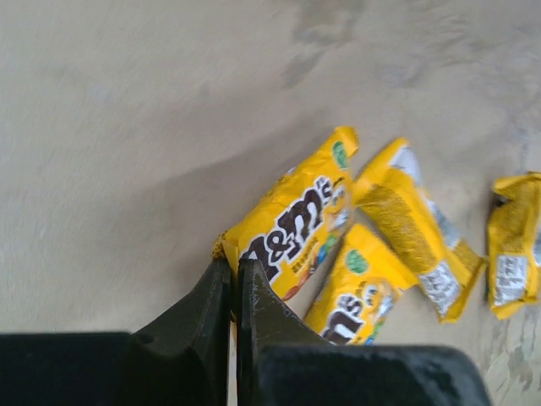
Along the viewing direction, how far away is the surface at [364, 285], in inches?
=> approximately 8.8 in
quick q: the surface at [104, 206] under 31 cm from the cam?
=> yes
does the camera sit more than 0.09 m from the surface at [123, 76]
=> yes
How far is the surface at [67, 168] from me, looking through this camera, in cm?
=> approximately 16.5 cm
